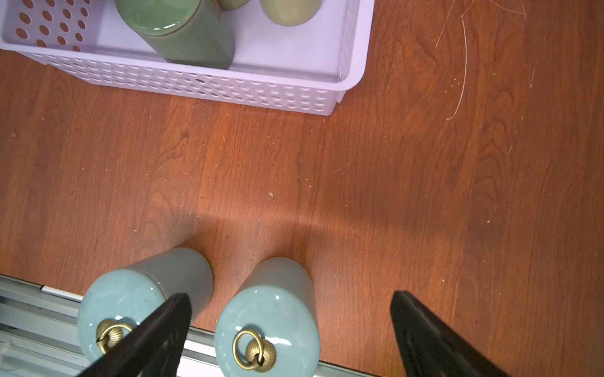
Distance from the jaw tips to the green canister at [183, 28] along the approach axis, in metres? 0.150 m
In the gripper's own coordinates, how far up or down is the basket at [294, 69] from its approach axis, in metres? Up: 0.090 m
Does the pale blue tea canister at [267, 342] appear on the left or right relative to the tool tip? Left
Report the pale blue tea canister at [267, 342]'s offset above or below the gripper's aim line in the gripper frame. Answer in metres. Down: 0.064 m
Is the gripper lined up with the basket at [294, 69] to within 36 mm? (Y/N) N
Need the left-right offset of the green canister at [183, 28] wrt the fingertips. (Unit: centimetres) Left: 9.3 cm
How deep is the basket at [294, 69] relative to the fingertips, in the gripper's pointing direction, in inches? 8.5 in
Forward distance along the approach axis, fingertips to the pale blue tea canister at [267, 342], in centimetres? 2.1 cm
